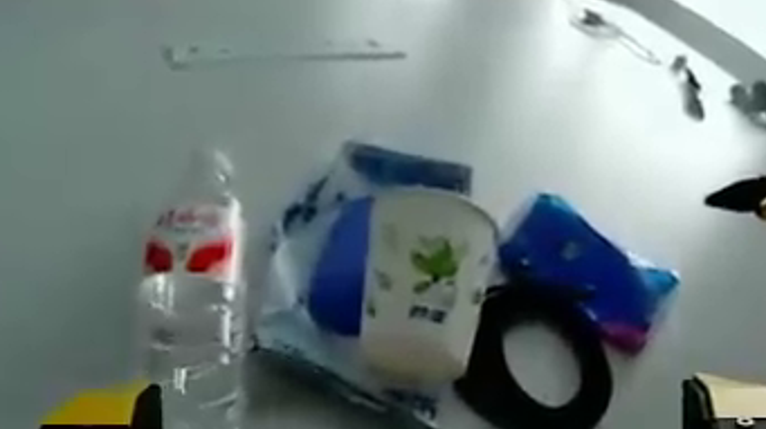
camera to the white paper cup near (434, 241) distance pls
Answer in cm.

22.6 centimetres.

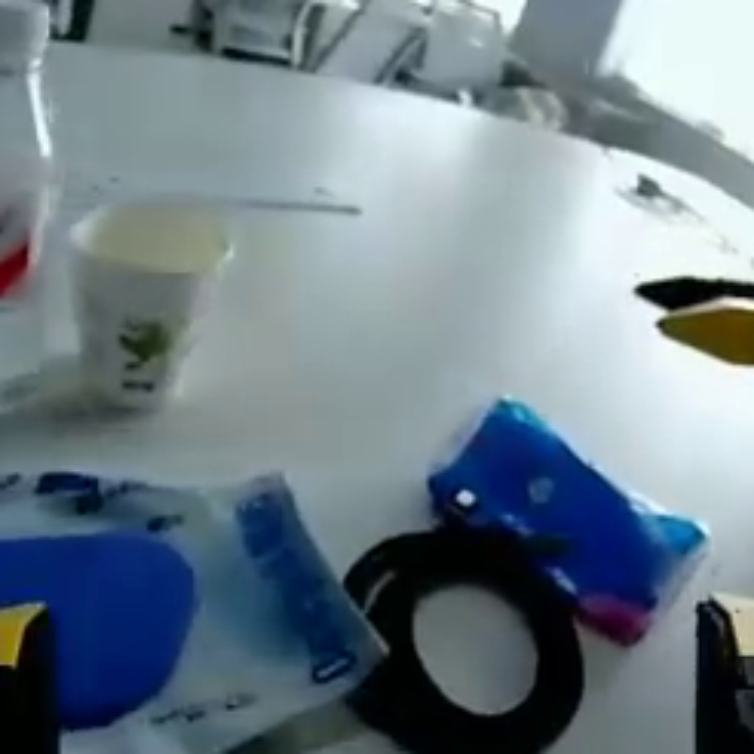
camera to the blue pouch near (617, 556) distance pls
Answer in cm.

28.0 centimetres.

